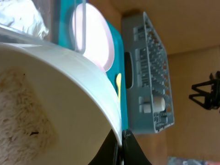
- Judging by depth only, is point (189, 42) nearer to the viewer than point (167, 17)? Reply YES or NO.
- NO
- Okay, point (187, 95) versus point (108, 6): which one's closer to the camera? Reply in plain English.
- Looking at point (187, 95) and point (108, 6), the camera sits closer to point (108, 6).
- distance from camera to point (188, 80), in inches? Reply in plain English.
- The depth of point (188, 80) is 42.8 inches.
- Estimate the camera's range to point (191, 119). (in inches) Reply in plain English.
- The scene depth at point (191, 119) is 41.9 inches.
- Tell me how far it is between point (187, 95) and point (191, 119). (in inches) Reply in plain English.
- The actual distance between point (187, 95) and point (191, 119) is close to 7.4 inches.
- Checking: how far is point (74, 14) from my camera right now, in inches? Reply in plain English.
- The distance from the camera to point (74, 14) is 14.0 inches.
